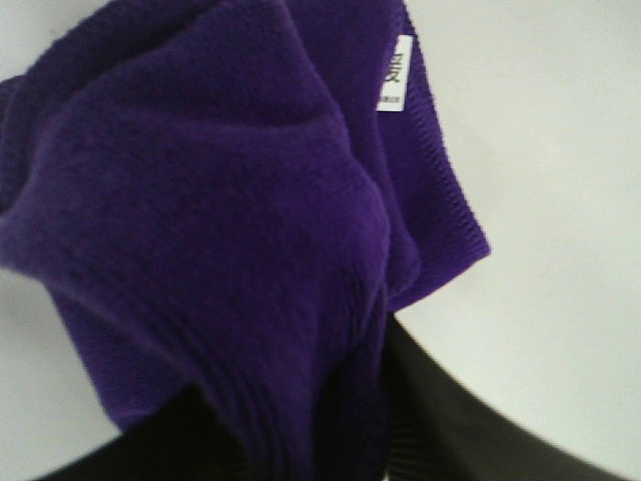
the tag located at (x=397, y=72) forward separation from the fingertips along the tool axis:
8.3 cm
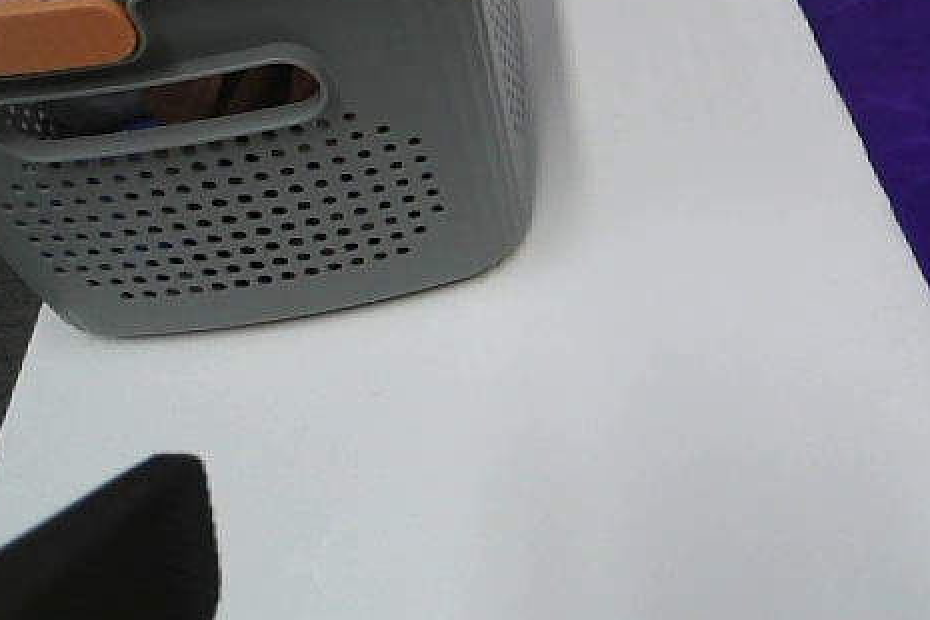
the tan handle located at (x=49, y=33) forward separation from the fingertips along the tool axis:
22.5 cm
